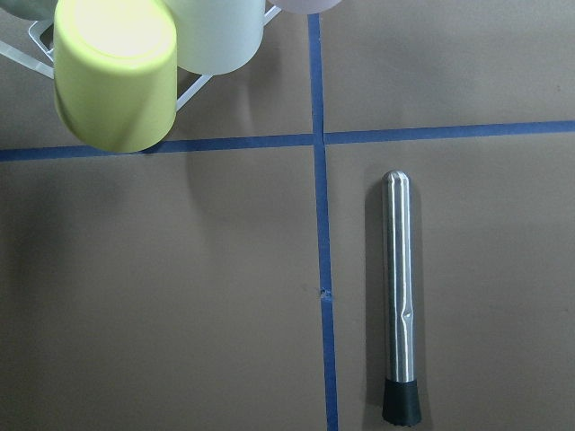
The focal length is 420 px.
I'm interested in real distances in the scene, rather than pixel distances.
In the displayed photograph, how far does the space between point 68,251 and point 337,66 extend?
0.911 feet

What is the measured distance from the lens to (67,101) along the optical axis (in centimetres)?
23.1

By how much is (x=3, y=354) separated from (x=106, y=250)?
0.425 feet

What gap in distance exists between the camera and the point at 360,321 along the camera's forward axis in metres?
0.359

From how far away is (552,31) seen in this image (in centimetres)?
34.9

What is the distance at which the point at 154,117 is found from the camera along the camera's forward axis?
0.249m

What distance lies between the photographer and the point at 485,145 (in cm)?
35.3

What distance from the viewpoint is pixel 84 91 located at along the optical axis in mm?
215

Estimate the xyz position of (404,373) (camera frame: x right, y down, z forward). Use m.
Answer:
(0.096, 0.127, 0.342)

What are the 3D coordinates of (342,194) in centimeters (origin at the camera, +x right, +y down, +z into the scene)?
(4.7, -2.0, 35.5)

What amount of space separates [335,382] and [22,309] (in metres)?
0.279

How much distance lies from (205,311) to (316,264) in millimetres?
104

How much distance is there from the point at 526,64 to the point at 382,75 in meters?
0.122

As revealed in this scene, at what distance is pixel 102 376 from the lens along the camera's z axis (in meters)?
0.362

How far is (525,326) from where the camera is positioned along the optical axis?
358 millimetres

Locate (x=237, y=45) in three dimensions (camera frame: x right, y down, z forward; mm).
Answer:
(-30, -105, 253)

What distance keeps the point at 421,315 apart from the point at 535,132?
7.19 inches

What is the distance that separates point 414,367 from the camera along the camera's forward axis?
0.348m
